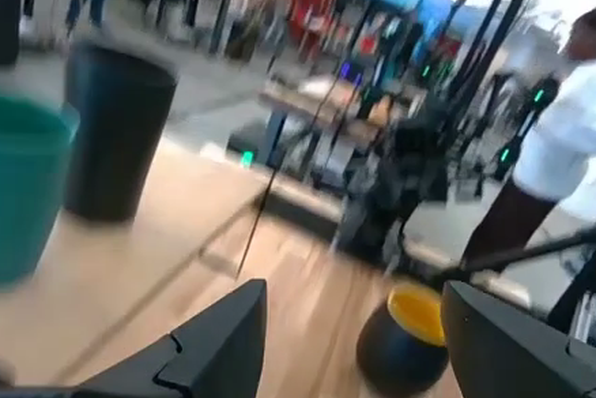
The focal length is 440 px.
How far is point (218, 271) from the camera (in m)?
0.607
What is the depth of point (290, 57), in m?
5.047
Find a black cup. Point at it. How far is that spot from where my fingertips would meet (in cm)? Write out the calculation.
Where the fingertips would meet: at (363, 303), depth ≈ 11.0 cm
Black cup: at (121, 86), depth ≈ 29.4 cm
Forward = object depth - fingertip depth = 29.4 - 11.0 = 18.4 cm
Right of the fingertips ≈ -14.5 cm
Down from the fingertips ≈ -11.2 cm
Straight-line distance = √(forward² + right² + down²) = √(18.4² + (-14.5)² + (-11.2)²) = 26.0 cm
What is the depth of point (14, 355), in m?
0.232
